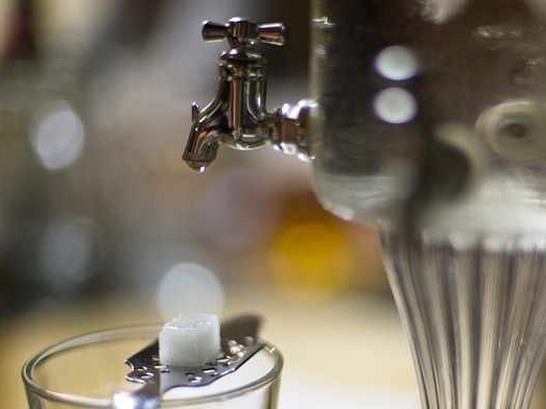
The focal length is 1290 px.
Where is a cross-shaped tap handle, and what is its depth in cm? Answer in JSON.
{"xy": [244, 32], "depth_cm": 38.7}
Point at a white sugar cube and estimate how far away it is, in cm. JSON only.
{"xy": [190, 340], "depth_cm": 38.5}
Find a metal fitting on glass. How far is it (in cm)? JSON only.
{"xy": [243, 98], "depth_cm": 39.1}
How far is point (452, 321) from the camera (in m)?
0.402
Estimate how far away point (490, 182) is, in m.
0.353
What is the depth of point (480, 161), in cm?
35.3
